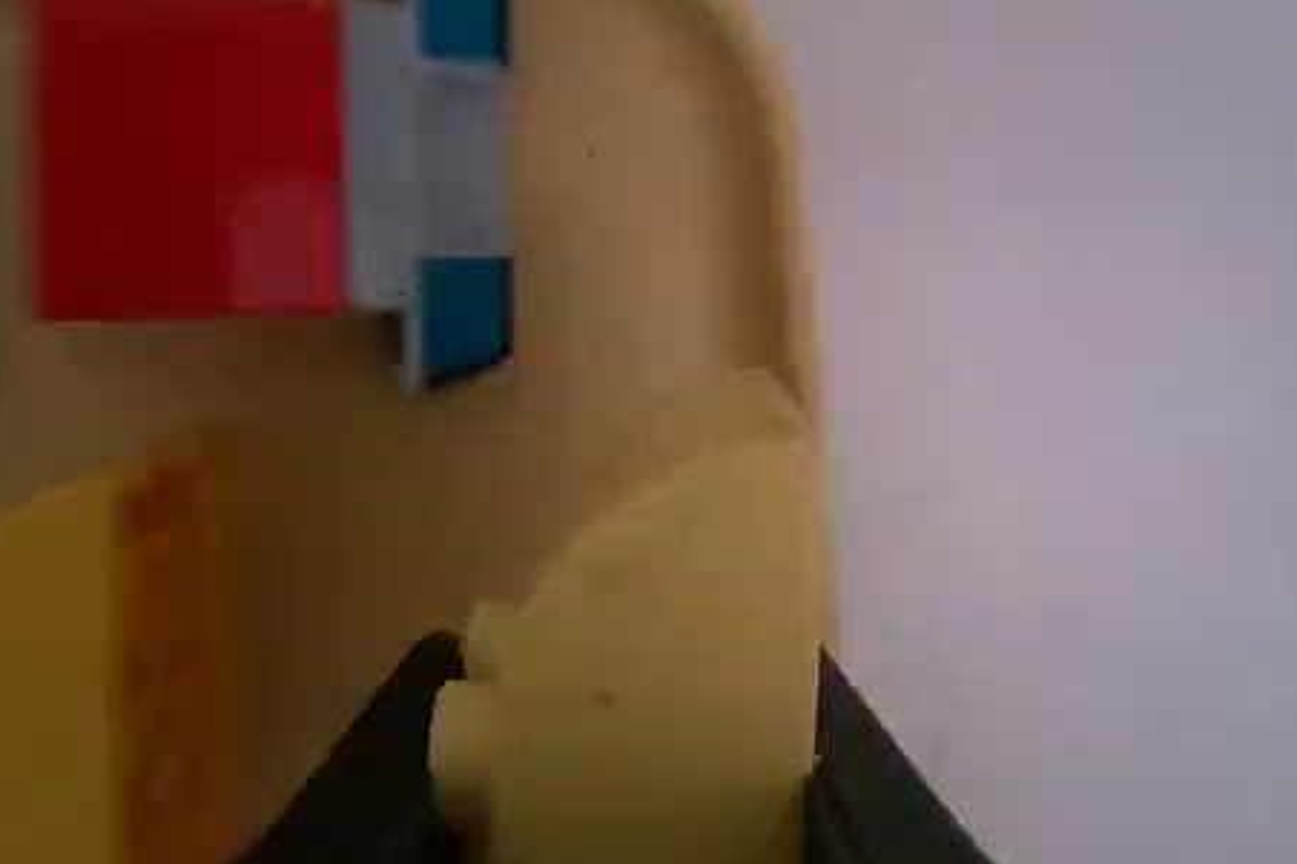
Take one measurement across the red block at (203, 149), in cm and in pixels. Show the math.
Physical size ~ 2.8 cm
Edge pixels: (35, 149), (340, 149)
Size in pixels = 340 - 35 = 305 px
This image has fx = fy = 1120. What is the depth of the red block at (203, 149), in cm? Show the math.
Depth = focal length * physical size / size in pixels = 1120 * 2.8 / 305 = 10.3 cm
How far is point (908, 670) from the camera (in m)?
0.139
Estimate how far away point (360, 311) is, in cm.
13.3
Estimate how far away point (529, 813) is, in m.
0.074
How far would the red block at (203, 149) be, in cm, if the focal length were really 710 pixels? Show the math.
Depth = focal length * physical size / size in pixels = 710 * 2.8 / 305 = 6.5 cm
